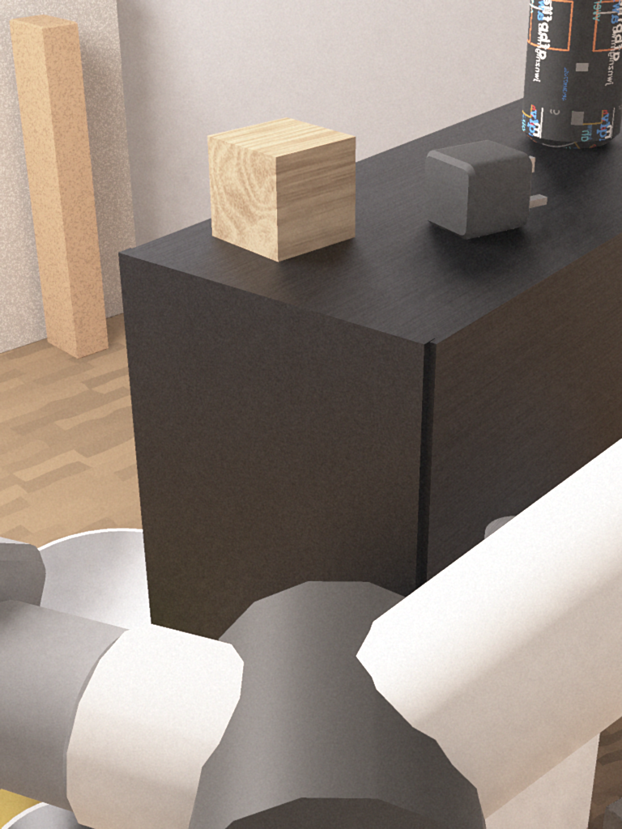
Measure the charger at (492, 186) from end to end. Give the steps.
Physical size ≈ 5.8 cm
Opposite edges: (423, 199), (531, 179)
Size in pixels = √((531 - 423)² + (199 - 179)²) = 110 px
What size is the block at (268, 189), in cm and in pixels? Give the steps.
Physical size ≈ 7.5 cm
Opposite edges: (211, 192), (355, 185)
Size in pixels = √((355 - 211)² + (192 - 185)²) = 144 px
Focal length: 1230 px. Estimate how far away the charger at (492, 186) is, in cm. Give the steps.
Depth = focal length × physical size / size in pixels = 1230 × 5.8 / 110 = 64.9 cm
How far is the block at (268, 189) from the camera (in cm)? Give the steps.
Depth = focal length × physical size / size in pixels = 1230 × 7.5 / 144 = 64.1 cm
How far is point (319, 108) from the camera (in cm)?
326.2
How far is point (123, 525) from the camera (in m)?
2.256
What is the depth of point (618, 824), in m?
0.771
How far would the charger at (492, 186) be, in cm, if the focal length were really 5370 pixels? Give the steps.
Depth = focal length × physical size / size in pixels = 5370 × 5.8 / 110 = 283.1 cm
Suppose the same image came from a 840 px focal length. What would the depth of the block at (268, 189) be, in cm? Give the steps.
Depth = focal length × physical size / size in pixels = 840 × 7.5 / 144 = 43.8 cm
